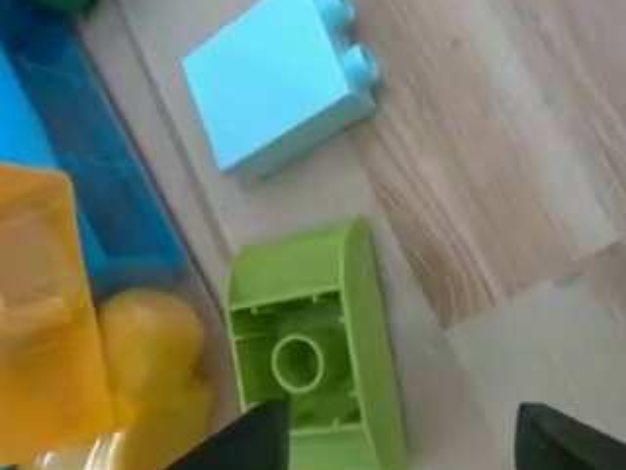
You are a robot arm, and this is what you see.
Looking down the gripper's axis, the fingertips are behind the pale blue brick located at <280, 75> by six centimetres.
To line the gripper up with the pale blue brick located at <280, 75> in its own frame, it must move six centimetres up.
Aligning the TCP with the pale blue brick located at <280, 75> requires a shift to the left.
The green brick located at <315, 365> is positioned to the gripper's left.
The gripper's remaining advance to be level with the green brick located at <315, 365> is four centimetres.
